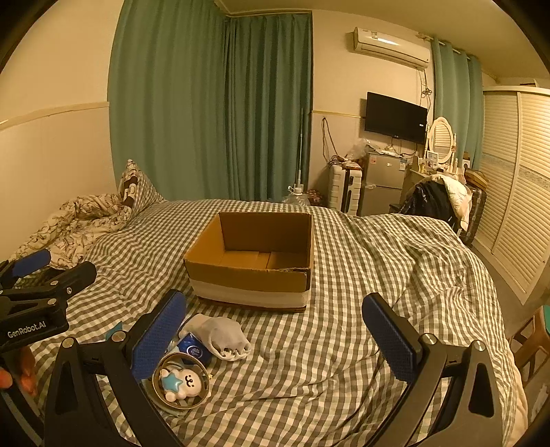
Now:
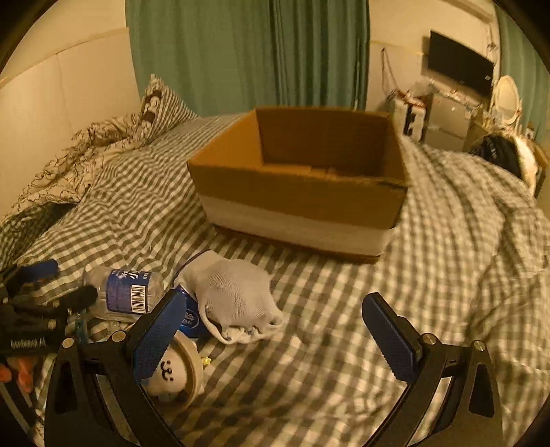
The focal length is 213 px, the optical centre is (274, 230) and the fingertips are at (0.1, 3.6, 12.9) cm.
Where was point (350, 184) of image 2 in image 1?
[278, 272]
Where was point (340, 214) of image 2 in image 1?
[275, 287]
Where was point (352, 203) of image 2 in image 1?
[281, 281]
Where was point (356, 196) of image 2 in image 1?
[282, 278]
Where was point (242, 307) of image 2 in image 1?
[229, 338]
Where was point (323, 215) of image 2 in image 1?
[266, 288]
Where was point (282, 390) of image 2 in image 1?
[257, 384]
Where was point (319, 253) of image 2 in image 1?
[267, 310]
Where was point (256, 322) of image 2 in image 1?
[237, 346]
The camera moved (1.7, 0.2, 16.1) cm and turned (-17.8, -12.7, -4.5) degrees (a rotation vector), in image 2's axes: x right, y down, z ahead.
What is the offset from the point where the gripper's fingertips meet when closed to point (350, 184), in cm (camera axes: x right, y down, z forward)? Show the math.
In image 1: (278, 272)
Lens distortion: too large to triangulate
Depth by eye ≈ 15.2 cm
Right of the camera ≈ 5.8 cm
Down from the camera ≈ -3.5 cm
From the fingertips = (right, down, depth) - fingertips = (5.8, -3.5, 15.2) - (0.1, 3.6, 12.9) = (5.7, -7.1, 2.3) cm
Would the fingertips close on that exact spot? no
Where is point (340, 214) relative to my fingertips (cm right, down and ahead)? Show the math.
In image 1: (275, 287)
Lens distortion: too large to triangulate
Depth by eye ≈ 17.7 cm
Right of the camera ≈ 5.7 cm
Down from the camera ≈ -1.4 cm
From the fingertips = (right, down, depth) - fingertips = (5.7, -1.4, 17.7) - (0.1, 3.6, 12.9) = (5.6, -5.0, 4.8) cm
Would the fingertips close on that exact spot? no
